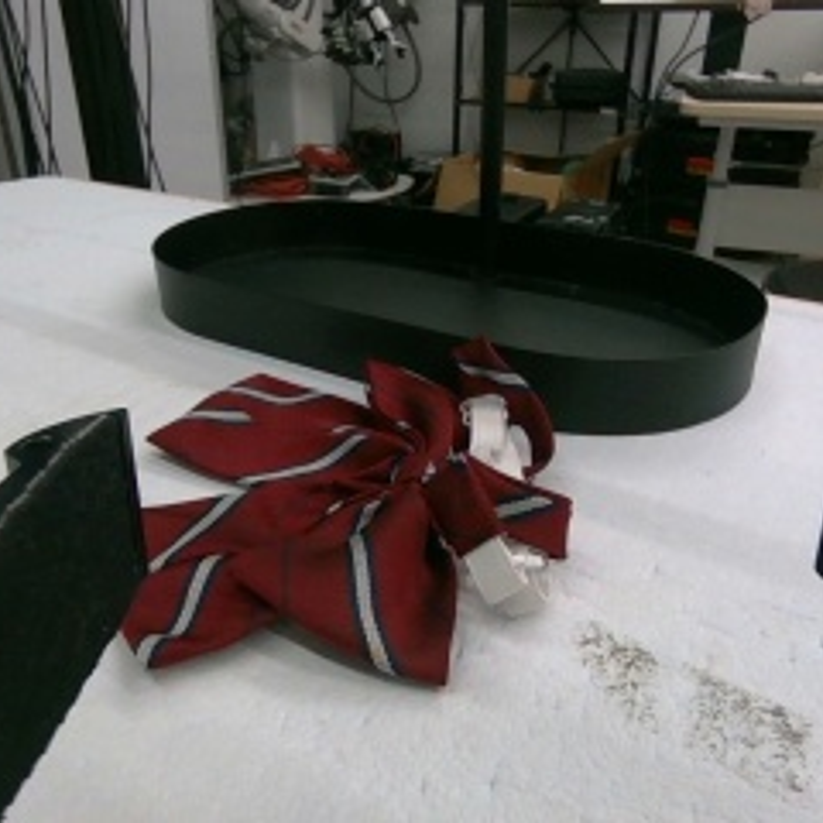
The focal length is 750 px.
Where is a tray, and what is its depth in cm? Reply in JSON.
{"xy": [334, 282], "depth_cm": 40.3}
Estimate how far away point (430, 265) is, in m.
0.428
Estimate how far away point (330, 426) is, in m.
0.255
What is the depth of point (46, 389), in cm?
29.3
